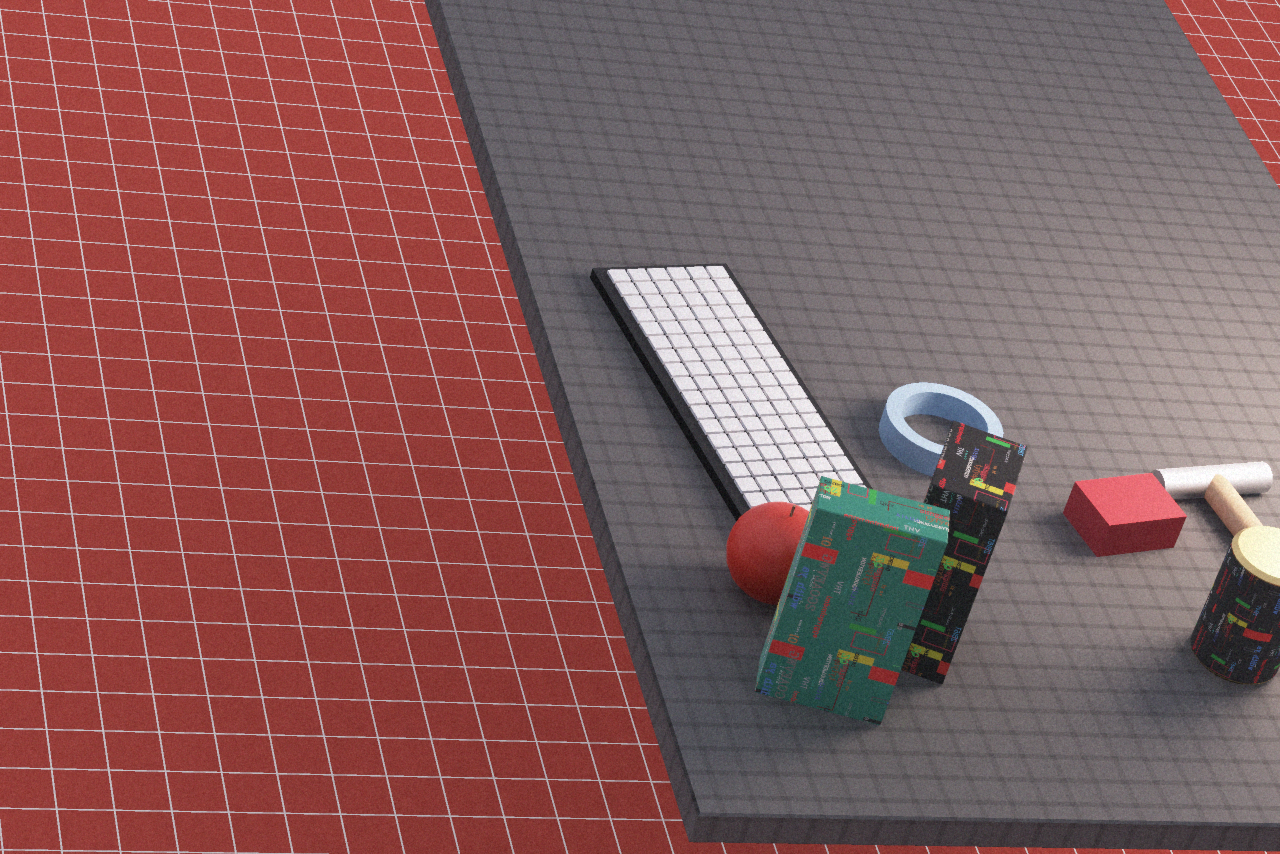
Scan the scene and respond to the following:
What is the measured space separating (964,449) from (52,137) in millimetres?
2113

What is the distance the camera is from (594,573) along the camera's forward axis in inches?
159.80

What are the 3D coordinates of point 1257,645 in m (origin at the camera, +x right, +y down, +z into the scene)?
(0.487, 0.172, 2.794)

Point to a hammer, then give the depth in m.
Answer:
(1220, 489), 2.993 m

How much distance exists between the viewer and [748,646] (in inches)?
106.89

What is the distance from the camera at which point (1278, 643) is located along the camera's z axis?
9.181ft

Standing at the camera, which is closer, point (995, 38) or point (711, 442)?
point (711, 442)

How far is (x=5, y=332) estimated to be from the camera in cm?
415.9

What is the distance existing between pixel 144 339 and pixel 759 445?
1.485 meters

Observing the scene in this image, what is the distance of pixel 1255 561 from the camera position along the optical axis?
9.085 ft

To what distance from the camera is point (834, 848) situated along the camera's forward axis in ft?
12.406

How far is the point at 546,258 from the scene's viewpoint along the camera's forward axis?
3075mm

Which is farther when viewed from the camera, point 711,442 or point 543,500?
point 543,500

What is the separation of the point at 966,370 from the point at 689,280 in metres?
0.255

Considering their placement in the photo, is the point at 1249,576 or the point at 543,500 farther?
the point at 543,500

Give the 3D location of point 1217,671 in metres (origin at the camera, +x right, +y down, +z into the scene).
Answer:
(0.460, 0.195, 2.817)

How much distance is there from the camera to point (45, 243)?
14.172ft

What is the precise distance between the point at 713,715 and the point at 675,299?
0.516 meters
